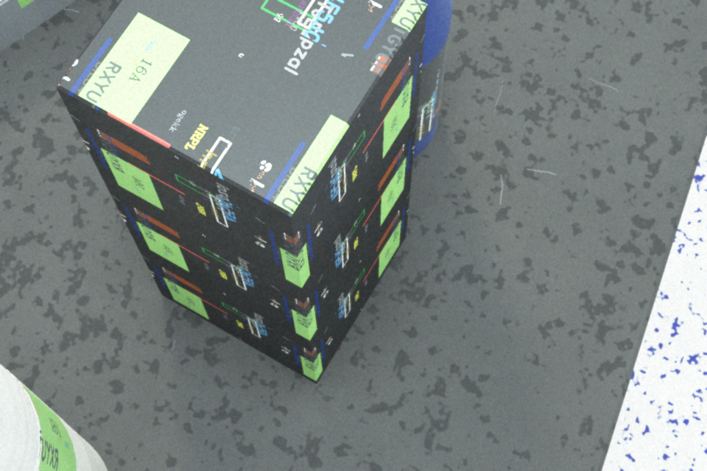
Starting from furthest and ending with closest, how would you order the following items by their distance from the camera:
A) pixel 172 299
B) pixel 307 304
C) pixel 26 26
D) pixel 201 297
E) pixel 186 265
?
1. pixel 26 26
2. pixel 172 299
3. pixel 201 297
4. pixel 186 265
5. pixel 307 304

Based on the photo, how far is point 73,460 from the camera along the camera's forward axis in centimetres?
41.3

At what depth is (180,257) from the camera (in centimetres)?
42.7

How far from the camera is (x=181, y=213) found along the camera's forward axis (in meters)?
0.38

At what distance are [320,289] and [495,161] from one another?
5.80 inches

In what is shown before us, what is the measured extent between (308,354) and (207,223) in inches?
3.86

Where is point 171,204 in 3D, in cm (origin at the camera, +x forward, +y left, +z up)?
(37.2, 5.3, 0.9)

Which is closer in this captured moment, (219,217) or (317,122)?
(317,122)

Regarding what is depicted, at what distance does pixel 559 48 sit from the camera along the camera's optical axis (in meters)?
0.54

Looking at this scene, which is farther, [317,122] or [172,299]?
[172,299]

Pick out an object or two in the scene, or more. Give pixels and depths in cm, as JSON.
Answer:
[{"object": "box", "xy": [258, 155], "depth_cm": 32.3}]

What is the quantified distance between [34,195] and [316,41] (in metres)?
0.23

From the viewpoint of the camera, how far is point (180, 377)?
0.49 meters

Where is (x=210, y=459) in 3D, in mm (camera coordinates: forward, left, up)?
(483, 55, -85)

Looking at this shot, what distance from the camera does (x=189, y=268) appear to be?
0.43m

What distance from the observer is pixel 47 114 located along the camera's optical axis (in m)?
0.53

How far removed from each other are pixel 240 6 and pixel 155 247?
12.3 cm

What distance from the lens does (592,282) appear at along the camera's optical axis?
1.658 ft
